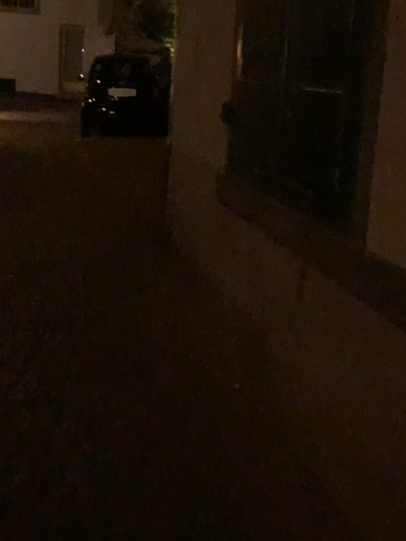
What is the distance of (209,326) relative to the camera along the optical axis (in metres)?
4.49

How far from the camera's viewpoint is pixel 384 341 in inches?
96.0

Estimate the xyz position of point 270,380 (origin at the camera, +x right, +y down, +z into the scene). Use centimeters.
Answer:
(29, 47, 354)

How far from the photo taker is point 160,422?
11.0 feet

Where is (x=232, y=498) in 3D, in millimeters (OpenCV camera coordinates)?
(98, 769, 2824)

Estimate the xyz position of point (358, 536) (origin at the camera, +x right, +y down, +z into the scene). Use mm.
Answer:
(478, 819, 2609)

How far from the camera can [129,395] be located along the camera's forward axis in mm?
3600

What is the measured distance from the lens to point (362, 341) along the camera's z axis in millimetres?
2586

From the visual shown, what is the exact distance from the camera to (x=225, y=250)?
410 centimetres

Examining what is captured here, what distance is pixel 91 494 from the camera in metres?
2.78

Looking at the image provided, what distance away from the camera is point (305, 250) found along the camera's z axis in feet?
9.88

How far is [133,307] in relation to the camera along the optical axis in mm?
4886
